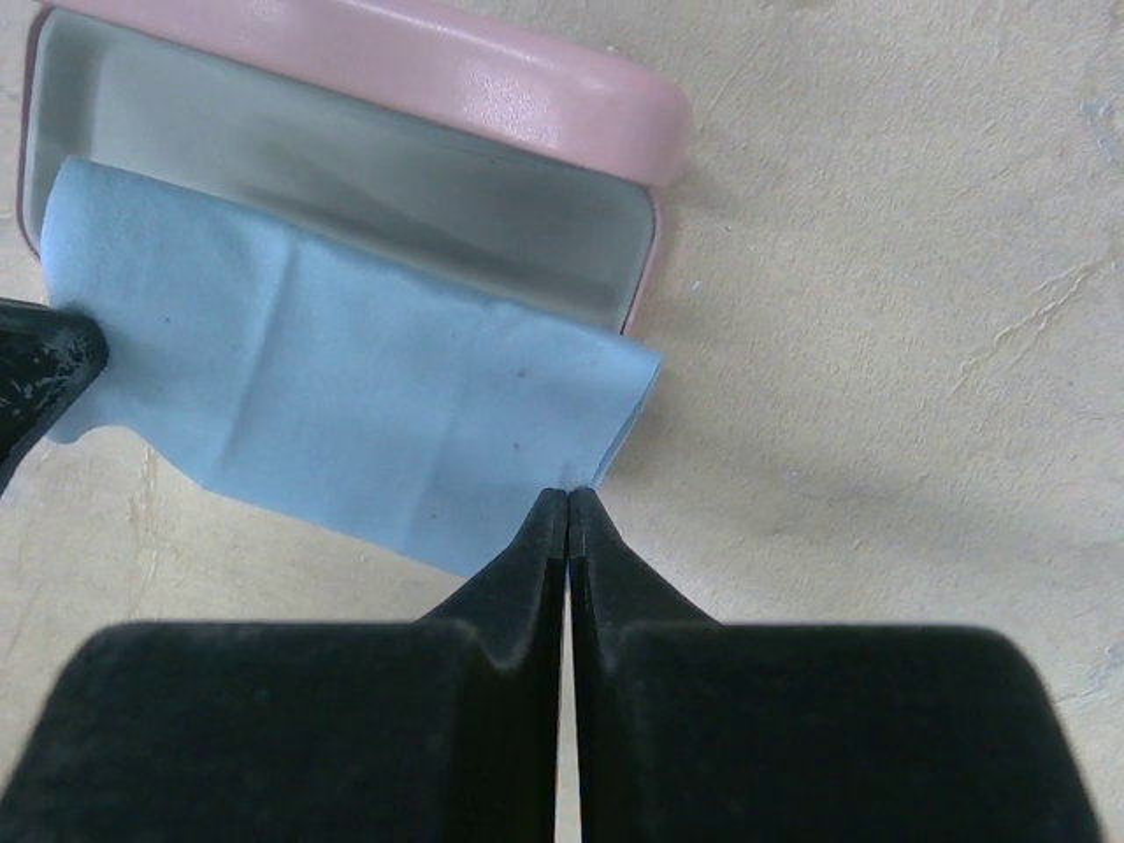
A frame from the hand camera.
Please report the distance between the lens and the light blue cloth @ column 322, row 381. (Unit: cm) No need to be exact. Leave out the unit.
15
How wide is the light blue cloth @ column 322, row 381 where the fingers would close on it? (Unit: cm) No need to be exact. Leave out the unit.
6
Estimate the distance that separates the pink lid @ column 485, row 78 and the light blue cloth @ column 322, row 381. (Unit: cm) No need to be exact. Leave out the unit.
8
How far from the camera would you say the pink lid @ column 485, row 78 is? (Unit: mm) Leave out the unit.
92
